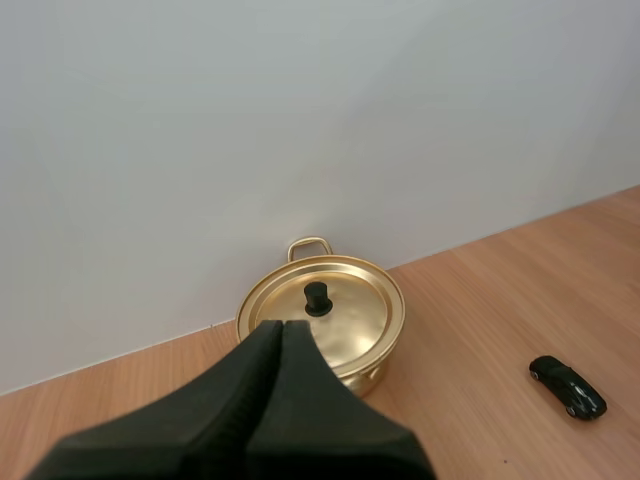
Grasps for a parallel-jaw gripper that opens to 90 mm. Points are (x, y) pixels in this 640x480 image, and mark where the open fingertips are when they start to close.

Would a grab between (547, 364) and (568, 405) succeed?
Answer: No

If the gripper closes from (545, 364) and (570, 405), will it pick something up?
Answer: No

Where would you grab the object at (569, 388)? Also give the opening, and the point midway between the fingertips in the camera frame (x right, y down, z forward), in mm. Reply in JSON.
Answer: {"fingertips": [[528, 401], [586, 368]], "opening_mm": 73, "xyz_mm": [220, 138, 366]}

